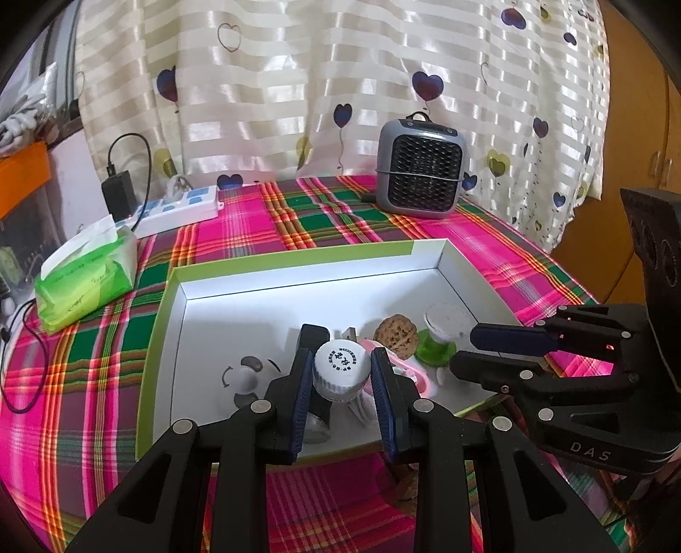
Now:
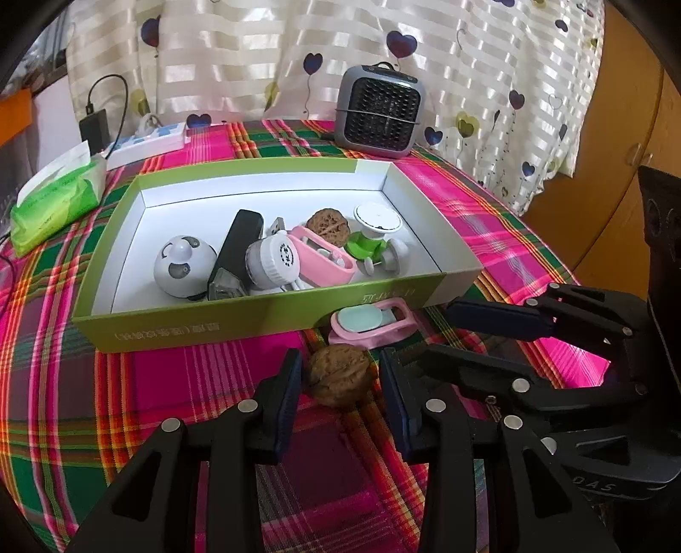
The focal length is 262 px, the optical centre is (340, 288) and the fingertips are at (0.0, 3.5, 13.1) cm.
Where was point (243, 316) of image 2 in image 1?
[330, 457]
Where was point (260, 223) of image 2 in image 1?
[327, 337]
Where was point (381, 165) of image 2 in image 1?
[436, 243]
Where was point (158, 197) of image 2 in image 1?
[201, 290]
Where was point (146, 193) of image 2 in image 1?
[186, 286]
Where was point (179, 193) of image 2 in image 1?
[223, 286]
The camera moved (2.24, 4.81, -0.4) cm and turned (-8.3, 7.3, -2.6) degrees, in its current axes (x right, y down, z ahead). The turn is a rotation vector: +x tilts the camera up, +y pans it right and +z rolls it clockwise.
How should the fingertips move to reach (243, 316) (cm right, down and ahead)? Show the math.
Same point in image 1: (330, 457)
Lens distortion: too large to triangulate
Depth by eye ≈ 11.3 cm
Right of the camera ≈ -4.4 cm
Down from the camera ≈ 1.3 cm
Offset = (right, down, depth) - fingertips = (-4.4, 1.3, 11.3) - (0.0, 3.5, 13.1) = (-4.4, -2.2, -1.8) cm
Is that point where the fingertips would close? no
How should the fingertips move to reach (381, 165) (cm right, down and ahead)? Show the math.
Same point in image 1: (436, 243)
Lens distortion: too large to triangulate
Depth by eye ≈ 23.3 cm
Right of the camera ≈ 3.9 cm
Down from the camera ≈ -12.0 cm
Offset = (right, down, depth) - fingertips = (3.9, -12.0, 23.3) - (0.0, 3.5, 13.1) = (3.9, -15.5, 10.2) cm
Is that point where the fingertips would close? no
